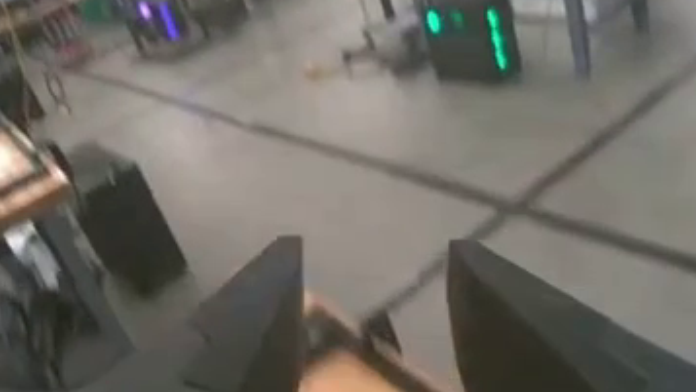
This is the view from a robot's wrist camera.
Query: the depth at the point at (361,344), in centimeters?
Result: 82.9
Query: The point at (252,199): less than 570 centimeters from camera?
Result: yes
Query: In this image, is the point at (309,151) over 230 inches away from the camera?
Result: no
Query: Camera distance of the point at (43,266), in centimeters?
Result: 244.7
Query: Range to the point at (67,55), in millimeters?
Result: 5105
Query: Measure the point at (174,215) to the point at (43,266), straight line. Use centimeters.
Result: 90.7
